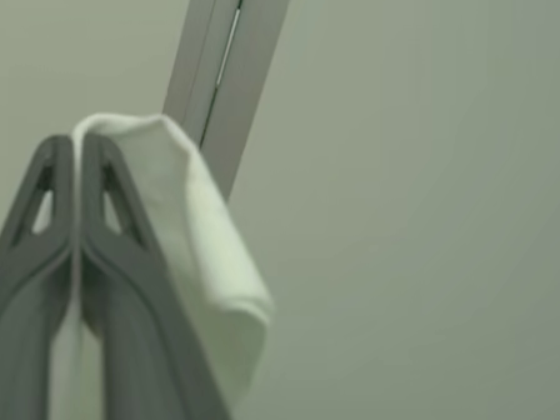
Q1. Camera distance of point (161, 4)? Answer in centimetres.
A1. 47.3 centimetres

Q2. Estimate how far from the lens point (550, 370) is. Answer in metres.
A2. 0.560 metres

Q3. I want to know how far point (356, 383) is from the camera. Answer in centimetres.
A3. 57.8 centimetres

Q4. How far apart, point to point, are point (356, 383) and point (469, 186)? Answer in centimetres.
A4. 19.0 centimetres

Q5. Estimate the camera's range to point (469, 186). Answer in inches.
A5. 20.4 inches

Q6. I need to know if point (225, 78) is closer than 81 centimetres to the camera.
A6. Yes

